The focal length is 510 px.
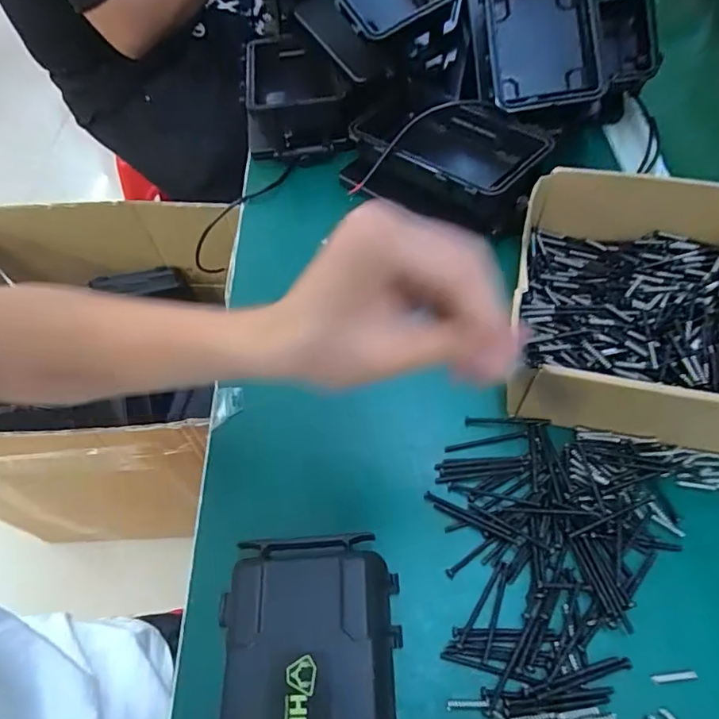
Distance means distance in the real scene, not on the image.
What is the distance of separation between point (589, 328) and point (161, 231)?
2.554 ft

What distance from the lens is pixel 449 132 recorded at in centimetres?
53.0

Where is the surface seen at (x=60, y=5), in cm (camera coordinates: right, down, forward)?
(-45.0, -52.9, 83.4)

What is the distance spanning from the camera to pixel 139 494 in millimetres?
784

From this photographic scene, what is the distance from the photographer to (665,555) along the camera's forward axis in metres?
0.318

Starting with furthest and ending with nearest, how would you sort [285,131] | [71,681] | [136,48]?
[136,48] → [285,131] → [71,681]

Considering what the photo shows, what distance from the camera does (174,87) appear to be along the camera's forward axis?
3.047 feet

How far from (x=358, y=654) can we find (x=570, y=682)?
0.124 metres

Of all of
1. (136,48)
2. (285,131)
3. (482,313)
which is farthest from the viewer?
(136,48)

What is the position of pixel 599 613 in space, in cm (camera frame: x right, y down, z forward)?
(14.7, 15.5, 29.5)

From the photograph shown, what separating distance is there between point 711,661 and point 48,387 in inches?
17.12

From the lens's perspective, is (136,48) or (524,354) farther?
(136,48)

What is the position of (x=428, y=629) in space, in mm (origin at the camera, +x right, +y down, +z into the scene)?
(43, 168, 301)

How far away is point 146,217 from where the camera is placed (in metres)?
0.909

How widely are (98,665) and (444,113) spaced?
567mm

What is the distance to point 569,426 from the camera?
1.210 feet

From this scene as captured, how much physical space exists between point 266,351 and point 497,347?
10.7cm

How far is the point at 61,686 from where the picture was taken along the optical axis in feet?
1.142

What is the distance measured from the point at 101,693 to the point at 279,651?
188mm

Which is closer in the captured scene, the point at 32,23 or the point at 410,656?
the point at 410,656

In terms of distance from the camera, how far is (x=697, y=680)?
275mm

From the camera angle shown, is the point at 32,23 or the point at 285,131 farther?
the point at 32,23

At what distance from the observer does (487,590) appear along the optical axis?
312 millimetres
